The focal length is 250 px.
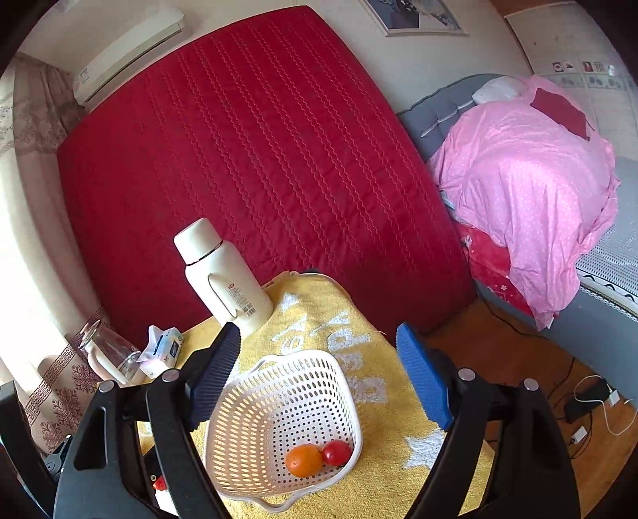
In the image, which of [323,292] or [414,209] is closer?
[323,292]

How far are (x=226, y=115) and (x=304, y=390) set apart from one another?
1090 millimetres

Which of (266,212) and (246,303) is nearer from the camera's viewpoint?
(246,303)

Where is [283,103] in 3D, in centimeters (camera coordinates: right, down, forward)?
(-14.7, -70.8, 92.4)

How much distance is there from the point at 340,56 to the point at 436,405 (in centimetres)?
138.4

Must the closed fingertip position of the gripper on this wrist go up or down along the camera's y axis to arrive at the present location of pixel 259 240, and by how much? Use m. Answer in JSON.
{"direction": "up", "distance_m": 0.122}

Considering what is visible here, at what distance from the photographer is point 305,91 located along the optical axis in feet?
3.040

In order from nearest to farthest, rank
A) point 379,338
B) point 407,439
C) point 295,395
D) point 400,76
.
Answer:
point 407,439, point 295,395, point 379,338, point 400,76

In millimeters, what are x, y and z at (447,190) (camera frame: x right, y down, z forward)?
(675, -366, 1088)

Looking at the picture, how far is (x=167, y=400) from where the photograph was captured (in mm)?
61

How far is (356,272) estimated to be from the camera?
103.3 centimetres

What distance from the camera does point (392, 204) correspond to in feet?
3.314

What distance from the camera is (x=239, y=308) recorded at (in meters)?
0.461

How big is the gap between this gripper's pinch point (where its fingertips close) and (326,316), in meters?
0.308

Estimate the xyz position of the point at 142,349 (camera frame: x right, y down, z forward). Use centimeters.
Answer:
(-92.7, 46.5, 100.4)

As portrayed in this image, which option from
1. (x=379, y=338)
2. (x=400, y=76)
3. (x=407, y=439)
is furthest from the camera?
(x=400, y=76)

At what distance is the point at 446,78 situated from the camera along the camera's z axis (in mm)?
1172

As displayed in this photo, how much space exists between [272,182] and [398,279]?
68.4cm

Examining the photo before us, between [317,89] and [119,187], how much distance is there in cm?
105.7

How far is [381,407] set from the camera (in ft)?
0.778

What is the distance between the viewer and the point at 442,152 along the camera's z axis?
112.8 cm

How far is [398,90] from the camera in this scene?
114.4 cm

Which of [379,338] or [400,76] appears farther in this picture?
[400,76]

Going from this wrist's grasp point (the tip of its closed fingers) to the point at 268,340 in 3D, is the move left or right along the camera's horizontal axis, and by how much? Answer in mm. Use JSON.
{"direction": "left", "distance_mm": 89}

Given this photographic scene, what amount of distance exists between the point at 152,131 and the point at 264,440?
4.110 feet

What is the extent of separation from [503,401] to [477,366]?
104.1 centimetres

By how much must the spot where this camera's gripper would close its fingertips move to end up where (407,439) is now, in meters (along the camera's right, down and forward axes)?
(0.091, 0.144, 0.059)
